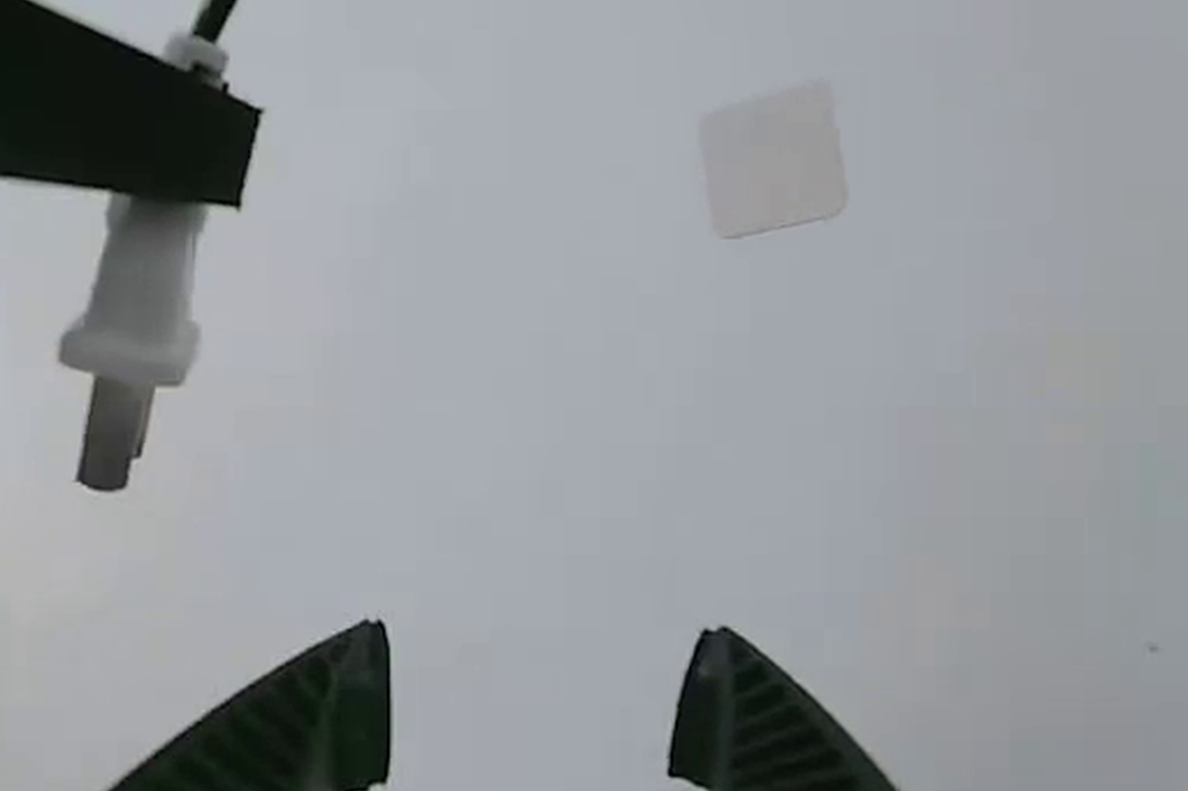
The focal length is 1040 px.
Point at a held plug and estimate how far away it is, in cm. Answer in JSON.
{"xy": [133, 339], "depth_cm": 11.3}
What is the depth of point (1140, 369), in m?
0.386
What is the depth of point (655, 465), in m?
0.463
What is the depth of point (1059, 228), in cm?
39.3
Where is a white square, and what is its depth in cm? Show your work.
Pixel: (776, 158)
Edges: (703, 175), (839, 146)
Span in pixels = √((839 − 703)² + (175 − 146)²) = 139 px
Actual span ≈ 5.4 cm
Distance = focal length × actual span / span in pixels = 1040 × 5.4 / 139 = 40.4 cm
